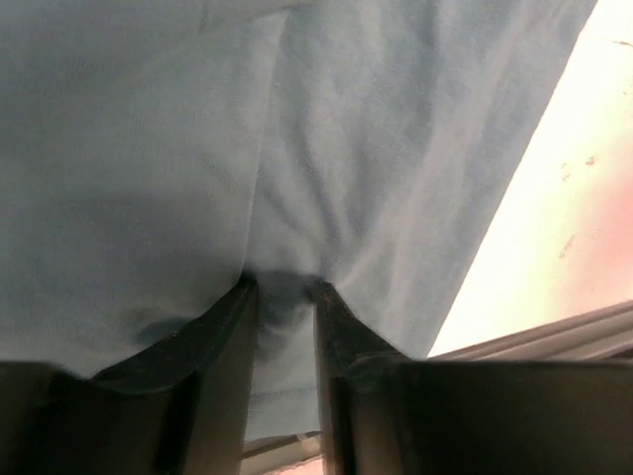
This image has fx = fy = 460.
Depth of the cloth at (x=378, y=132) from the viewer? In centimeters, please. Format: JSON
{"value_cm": 14.4}
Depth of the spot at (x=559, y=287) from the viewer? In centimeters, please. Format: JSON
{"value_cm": 27.0}
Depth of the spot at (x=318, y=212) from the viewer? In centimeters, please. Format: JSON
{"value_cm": 14.6}
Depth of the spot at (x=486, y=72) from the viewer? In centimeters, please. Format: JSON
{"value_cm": 15.6}
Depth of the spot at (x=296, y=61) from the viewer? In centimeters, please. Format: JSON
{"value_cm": 12.3}
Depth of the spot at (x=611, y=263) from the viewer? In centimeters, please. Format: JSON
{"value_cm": 28.8}
